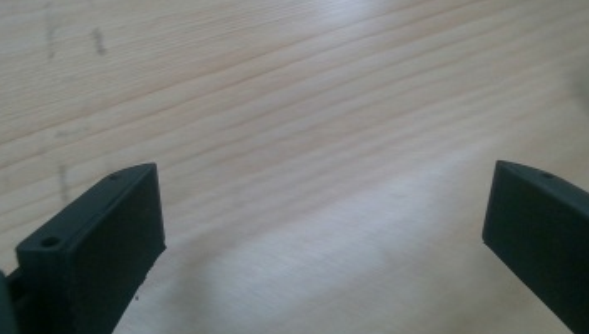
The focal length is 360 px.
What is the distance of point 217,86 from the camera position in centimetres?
14.4

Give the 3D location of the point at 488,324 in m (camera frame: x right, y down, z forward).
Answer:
(0.054, 0.044, 0.104)

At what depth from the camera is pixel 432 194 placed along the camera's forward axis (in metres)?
0.123

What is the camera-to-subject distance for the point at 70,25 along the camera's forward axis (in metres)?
0.159

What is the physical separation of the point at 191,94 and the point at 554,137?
13.9 centimetres

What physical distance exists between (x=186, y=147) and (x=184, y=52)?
0.049m

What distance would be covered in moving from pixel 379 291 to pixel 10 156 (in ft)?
0.437

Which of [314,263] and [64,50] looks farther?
[64,50]

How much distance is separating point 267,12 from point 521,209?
0.435 ft

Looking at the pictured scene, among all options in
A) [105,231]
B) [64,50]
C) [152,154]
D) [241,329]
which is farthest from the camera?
[64,50]

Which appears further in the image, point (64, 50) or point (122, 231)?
point (64, 50)

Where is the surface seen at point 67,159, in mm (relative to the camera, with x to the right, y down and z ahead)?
(-80, -3, 125)

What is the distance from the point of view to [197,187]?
0.121 meters

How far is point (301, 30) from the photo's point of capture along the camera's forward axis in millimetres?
161

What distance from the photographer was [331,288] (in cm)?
10.7

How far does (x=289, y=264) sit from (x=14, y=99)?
126 millimetres

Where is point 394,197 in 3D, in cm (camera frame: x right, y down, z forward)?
(3.3, 1.0, 12.2)

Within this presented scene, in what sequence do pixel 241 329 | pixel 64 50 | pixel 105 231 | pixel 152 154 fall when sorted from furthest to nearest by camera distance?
1. pixel 64 50
2. pixel 152 154
3. pixel 241 329
4. pixel 105 231

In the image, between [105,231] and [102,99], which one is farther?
[102,99]

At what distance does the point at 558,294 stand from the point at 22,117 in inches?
6.89

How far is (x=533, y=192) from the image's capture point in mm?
82

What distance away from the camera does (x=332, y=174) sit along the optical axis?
12.6 cm

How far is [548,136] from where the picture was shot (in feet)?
0.446
